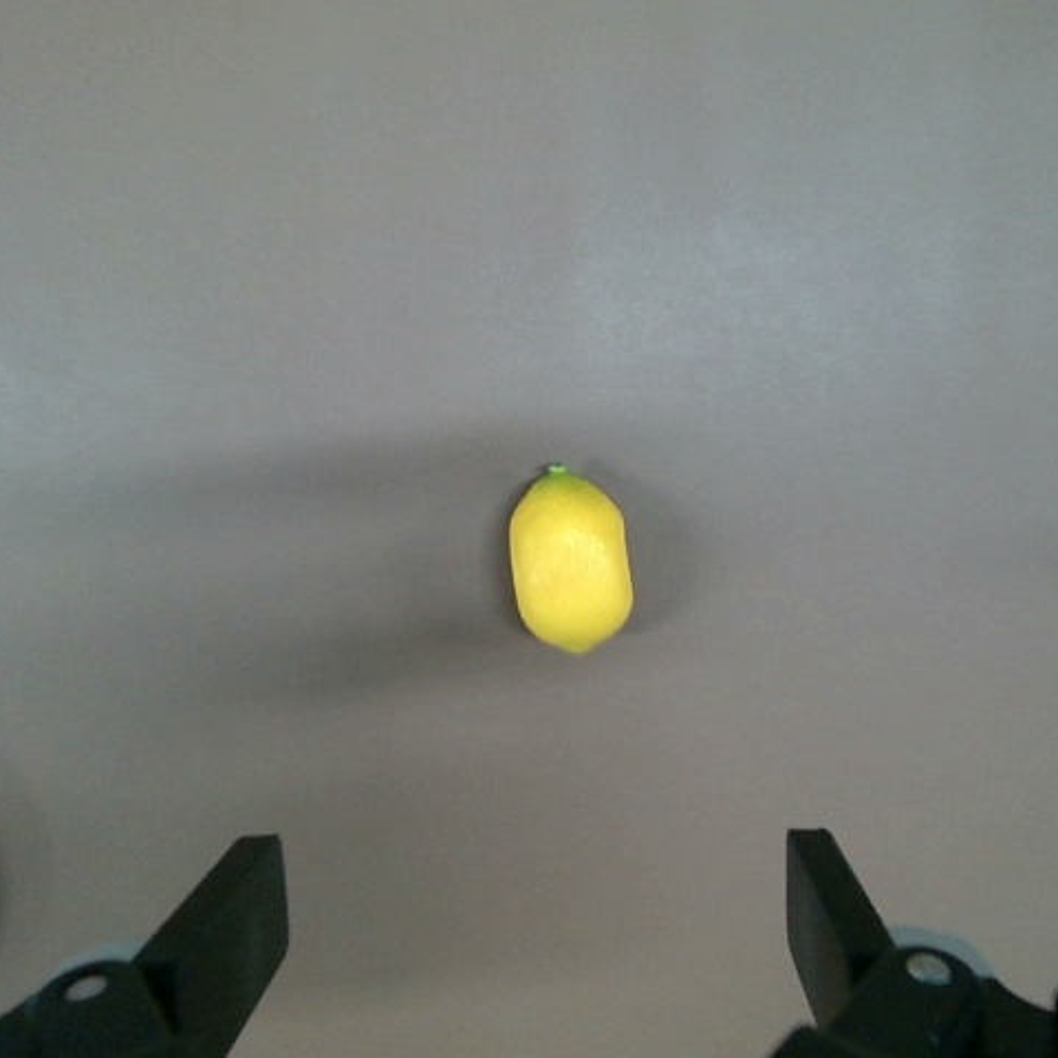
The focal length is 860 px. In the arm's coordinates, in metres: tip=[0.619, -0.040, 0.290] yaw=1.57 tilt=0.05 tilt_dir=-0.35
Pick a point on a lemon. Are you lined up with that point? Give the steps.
Lemon: pixel (571, 571)
Where the gripper would land: (575, 574)
Gap right in the image ≈ -0.002 m
Gap up in the image ≈ 0.001 m
Image right, in the arm's axes = (cos(yaw), sin(yaw)) = (cos(1.57), sin(1.57)) = (0.001, 1.000)
Image up, in the arm's axes = (-sin(yaw), cos(yaw)) = (-1.000, 0.001)
Move = gap right * image right + gap up * image up = -0.002 * (0.001, 1.000) + 0.001 * (-1.000, 0.001) = (-0.001, -0.002) m
Goal = tip + move = (0.619, -0.040) + (-0.001, -0.002) = (0.618, -0.042) m
Distance to move = sqrt((-0.001)^2 + (-0.002)^2) = 0.002 m
Lined up (within 0.02 m)? 0.002 < 0.02, so yes
